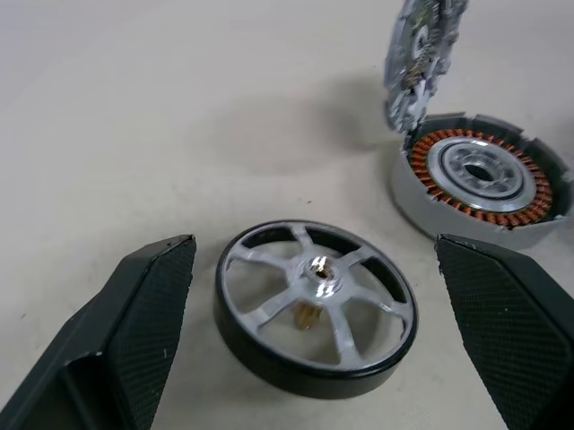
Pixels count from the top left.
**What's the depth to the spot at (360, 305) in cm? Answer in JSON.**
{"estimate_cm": 16.1}

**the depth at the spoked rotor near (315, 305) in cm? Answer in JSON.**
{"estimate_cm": 13.6}

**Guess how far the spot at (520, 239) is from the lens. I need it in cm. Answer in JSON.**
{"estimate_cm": 16.8}

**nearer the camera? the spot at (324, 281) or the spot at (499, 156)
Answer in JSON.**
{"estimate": "spot at (324, 281)"}

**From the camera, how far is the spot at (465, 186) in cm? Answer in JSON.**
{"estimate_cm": 18.6}

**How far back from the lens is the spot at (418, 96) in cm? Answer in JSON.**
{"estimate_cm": 20.0}

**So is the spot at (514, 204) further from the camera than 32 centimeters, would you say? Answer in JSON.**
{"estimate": false}

